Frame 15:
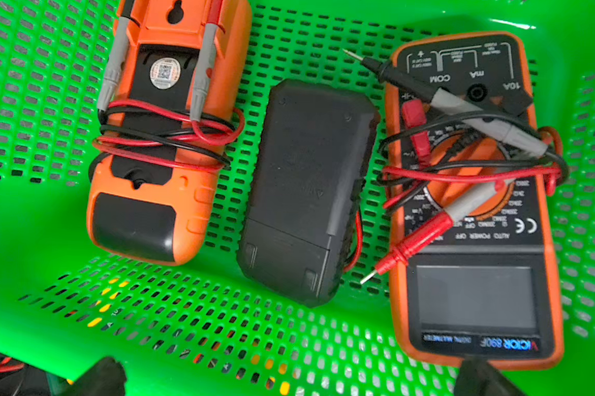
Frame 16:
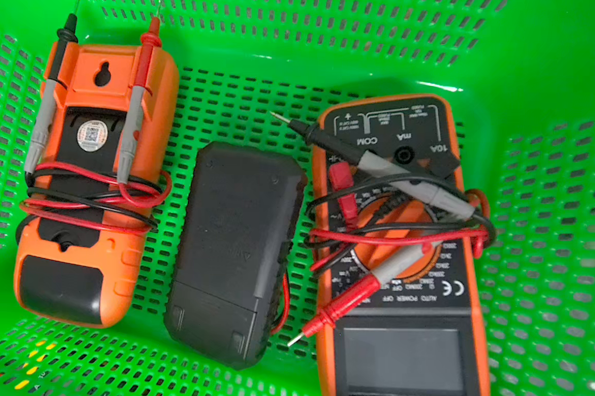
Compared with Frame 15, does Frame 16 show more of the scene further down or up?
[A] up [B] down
[A]
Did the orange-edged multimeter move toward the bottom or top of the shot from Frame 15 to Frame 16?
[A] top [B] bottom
[B]
